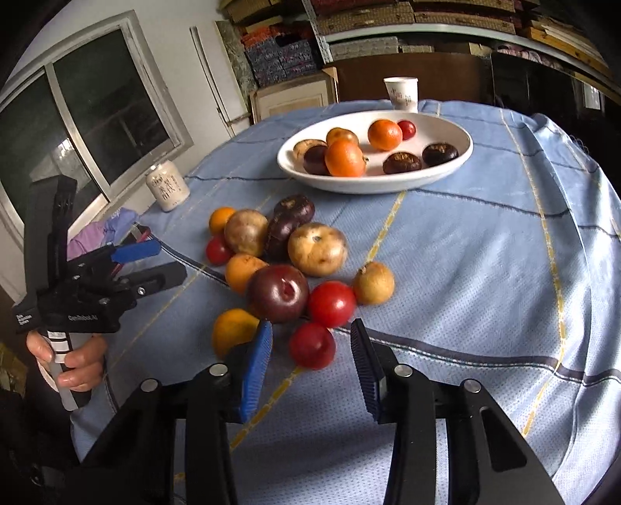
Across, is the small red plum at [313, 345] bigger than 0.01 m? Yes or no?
Yes.

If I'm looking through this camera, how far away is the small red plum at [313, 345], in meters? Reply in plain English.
I'd say 0.124 m.

